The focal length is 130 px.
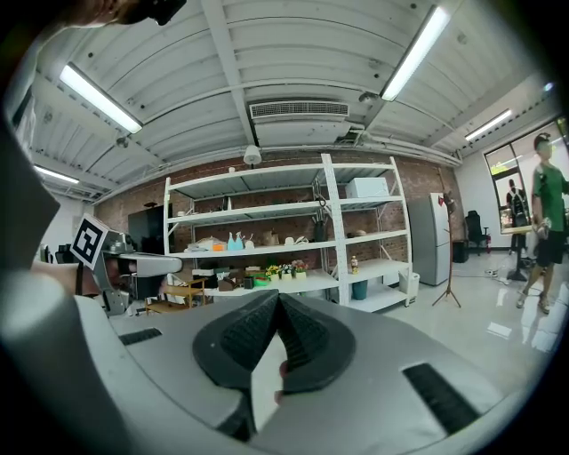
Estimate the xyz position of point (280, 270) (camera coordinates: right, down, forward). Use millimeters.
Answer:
(4, 514, 1539)

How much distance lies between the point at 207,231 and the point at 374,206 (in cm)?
269.0

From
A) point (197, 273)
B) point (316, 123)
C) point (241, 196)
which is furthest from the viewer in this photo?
point (241, 196)

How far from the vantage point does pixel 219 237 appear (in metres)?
1.979

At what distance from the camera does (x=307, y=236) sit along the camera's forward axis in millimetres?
1972

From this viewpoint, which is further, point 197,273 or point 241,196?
point 241,196

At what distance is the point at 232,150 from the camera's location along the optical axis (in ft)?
6.273

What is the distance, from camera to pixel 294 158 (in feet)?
6.754

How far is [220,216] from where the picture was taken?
1337 mm

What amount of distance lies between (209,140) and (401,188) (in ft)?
9.999

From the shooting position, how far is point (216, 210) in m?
1.469

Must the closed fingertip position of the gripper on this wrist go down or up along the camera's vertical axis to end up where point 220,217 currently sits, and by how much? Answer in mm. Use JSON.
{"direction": "up", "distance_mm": 165}

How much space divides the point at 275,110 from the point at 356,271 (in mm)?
2147

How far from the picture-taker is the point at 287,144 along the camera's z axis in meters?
1.931

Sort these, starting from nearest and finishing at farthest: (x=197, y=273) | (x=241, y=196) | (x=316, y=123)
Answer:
(x=316, y=123), (x=197, y=273), (x=241, y=196)

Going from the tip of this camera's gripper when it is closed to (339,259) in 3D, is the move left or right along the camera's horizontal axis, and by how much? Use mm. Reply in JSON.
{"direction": "right", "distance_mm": 611}

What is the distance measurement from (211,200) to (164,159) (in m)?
1.649

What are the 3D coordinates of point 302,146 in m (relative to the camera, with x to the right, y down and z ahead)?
(0.355, -1.276, 1.901)

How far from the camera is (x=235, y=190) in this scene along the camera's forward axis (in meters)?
1.905

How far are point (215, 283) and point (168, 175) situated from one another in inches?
90.87

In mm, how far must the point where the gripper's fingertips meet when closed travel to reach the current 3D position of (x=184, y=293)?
1414

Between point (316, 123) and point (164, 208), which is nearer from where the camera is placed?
point (164, 208)

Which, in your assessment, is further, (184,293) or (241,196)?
(241,196)

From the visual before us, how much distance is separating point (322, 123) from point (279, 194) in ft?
3.855

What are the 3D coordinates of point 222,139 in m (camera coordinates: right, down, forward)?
(-1.012, -1.543, 2.014)

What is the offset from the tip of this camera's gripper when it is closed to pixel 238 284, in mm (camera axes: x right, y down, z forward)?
(-460, 598, 1303)

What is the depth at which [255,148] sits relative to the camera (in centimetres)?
145.0
